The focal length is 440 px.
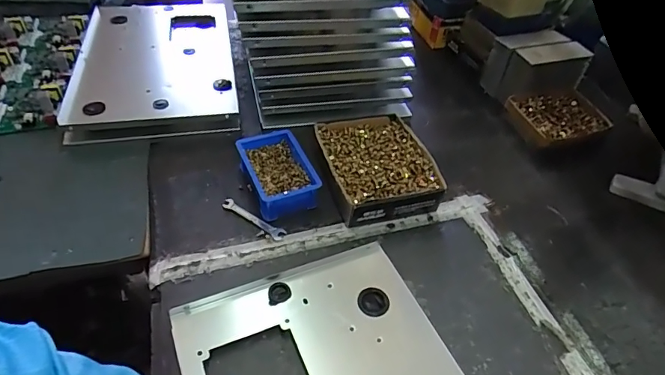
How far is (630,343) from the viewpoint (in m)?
0.610

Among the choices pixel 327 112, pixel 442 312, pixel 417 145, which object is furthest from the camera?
pixel 327 112

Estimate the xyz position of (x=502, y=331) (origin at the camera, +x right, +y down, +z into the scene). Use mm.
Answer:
(230, 194, 602)

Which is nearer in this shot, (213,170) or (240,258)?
(240,258)

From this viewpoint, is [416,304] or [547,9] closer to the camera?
[416,304]

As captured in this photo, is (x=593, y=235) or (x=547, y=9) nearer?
(x=593, y=235)

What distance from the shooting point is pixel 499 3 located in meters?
0.999

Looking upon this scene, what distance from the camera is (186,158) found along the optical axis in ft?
2.600

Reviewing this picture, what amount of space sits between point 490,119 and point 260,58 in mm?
504

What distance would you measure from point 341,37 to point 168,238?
47.3 centimetres

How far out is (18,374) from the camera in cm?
28.2

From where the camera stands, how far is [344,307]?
23.25 inches

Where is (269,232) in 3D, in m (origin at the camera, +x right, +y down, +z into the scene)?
(-0.098, 0.069, 0.686)

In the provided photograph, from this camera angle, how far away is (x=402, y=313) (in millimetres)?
591

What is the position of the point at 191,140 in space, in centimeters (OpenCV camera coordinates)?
(-26.1, -8.7, 82.2)

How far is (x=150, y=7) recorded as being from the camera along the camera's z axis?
1.106 metres

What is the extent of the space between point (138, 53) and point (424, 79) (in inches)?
27.69

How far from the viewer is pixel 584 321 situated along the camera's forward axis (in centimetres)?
62.8

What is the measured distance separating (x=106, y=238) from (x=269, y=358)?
1.025 ft

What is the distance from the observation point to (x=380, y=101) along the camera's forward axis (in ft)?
2.983

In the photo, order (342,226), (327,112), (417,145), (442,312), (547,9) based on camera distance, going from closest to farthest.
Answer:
(442,312), (342,226), (417,145), (327,112), (547,9)

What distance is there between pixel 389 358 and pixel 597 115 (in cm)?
74.0

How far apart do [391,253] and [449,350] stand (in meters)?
0.161
